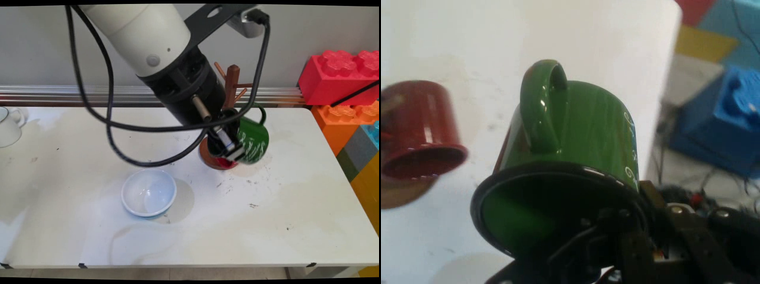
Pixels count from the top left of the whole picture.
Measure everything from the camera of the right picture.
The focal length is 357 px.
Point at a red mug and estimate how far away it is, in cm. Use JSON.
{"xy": [421, 131], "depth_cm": 38.5}
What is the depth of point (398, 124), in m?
0.386
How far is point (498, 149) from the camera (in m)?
0.521
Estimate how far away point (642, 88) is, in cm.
57.5
